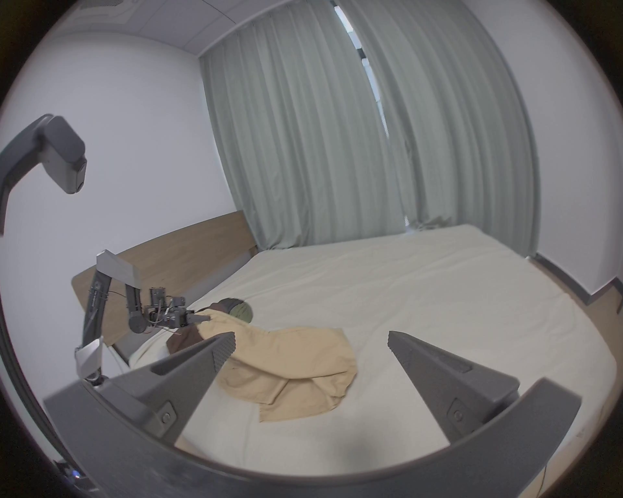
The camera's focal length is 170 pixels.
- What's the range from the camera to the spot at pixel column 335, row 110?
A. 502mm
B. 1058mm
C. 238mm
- B
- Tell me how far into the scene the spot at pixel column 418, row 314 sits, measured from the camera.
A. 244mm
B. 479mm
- B
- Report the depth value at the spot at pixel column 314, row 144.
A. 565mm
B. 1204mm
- B
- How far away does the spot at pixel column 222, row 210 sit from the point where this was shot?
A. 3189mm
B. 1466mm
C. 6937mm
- B
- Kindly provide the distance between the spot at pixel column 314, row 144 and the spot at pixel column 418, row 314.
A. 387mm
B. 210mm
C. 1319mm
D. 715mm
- C
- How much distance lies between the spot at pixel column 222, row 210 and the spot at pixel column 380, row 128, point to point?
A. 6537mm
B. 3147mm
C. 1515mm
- C
